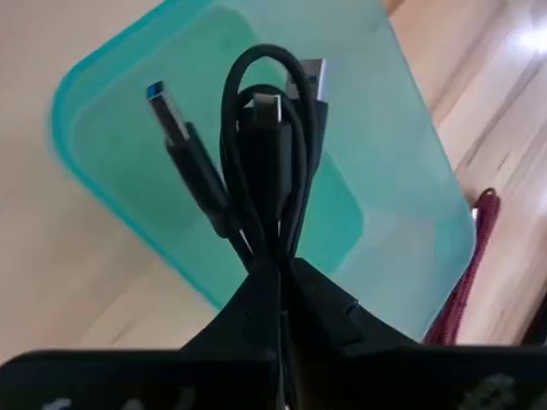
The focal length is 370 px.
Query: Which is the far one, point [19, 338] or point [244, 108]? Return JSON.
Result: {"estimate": "point [19, 338]"}
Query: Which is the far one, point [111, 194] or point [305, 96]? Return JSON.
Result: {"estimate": "point [111, 194]"}
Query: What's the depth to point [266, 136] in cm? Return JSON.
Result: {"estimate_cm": 10.1}
